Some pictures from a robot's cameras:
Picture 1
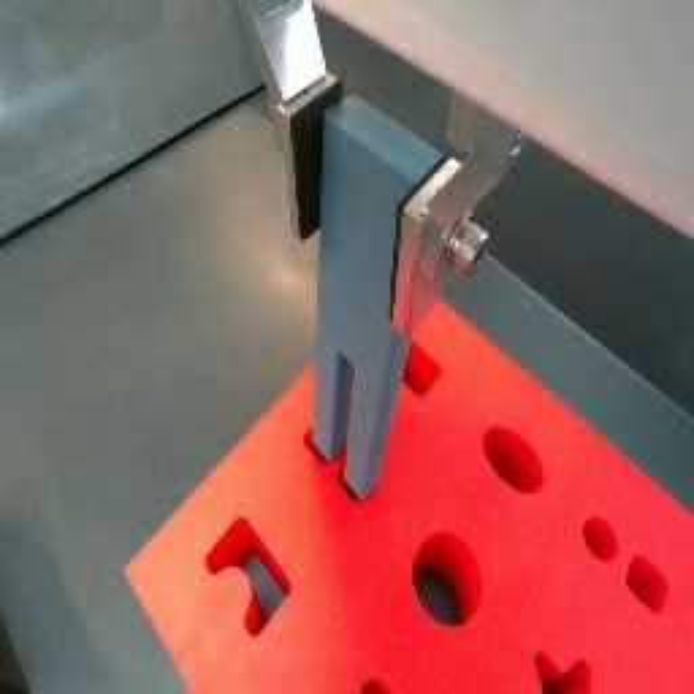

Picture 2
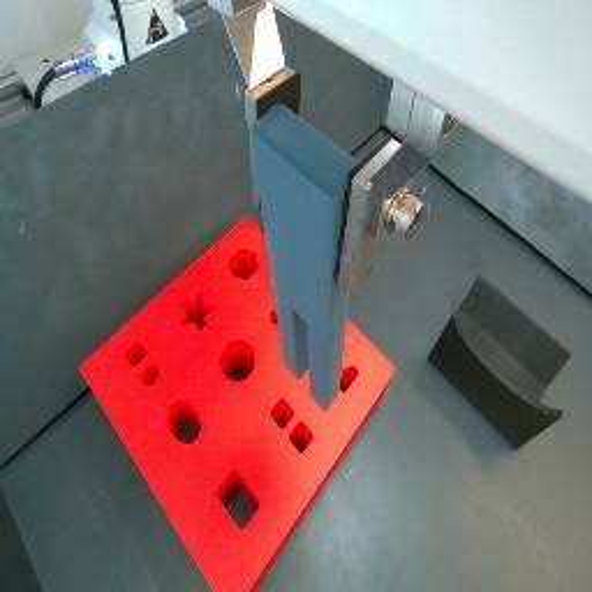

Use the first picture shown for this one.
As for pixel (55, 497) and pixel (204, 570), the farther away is pixel (55, 497).
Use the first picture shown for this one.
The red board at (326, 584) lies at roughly 21 cm from the camera.
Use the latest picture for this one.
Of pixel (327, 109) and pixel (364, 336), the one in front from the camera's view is pixel (364, 336).
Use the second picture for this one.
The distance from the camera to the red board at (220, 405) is 35 cm.
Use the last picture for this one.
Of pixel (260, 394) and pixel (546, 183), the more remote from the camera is pixel (546, 183).
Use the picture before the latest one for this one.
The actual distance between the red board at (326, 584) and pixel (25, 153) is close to 41 cm.
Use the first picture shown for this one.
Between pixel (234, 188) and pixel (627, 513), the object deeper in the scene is pixel (234, 188).
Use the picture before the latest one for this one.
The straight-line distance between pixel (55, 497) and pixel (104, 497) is 3 cm.
